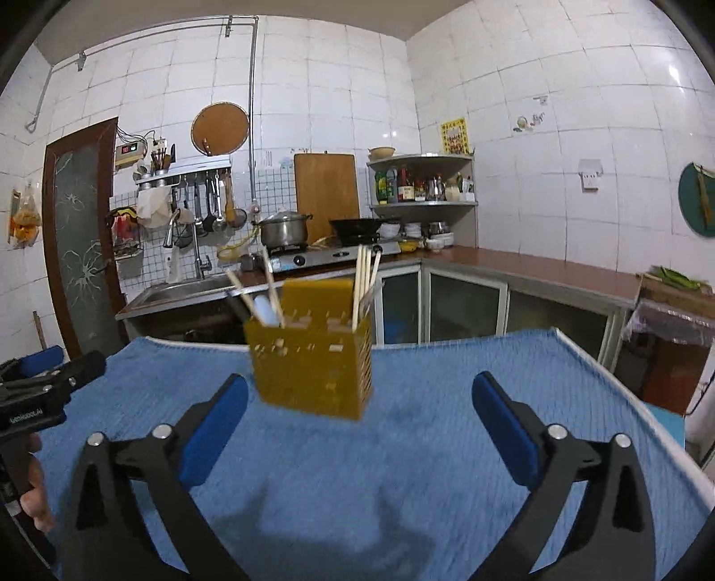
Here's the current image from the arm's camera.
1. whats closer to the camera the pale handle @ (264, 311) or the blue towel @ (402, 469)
the blue towel
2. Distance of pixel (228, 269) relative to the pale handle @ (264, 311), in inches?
51.2 in
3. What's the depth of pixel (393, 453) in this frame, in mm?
268 mm
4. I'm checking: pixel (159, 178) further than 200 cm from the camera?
nope
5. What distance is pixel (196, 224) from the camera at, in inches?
50.1 in
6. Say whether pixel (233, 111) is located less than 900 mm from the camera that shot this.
nope
